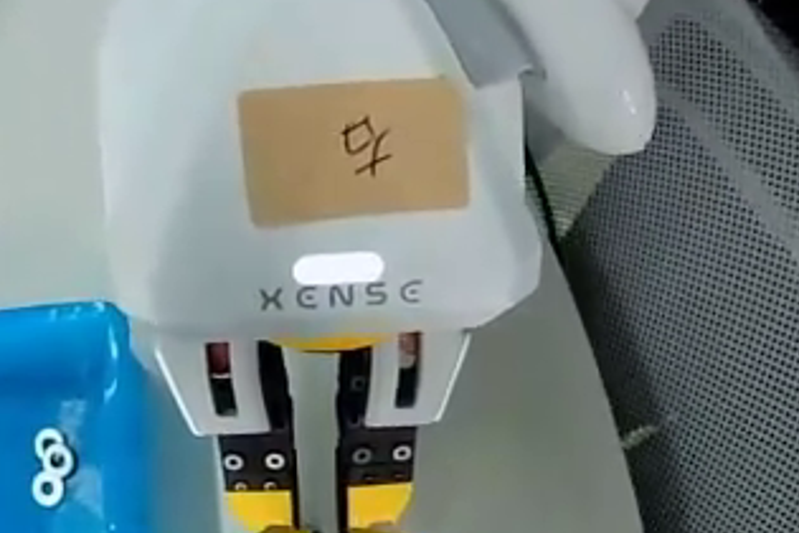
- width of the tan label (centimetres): 1.4
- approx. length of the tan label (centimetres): 2.4
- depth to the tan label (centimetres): 5.6
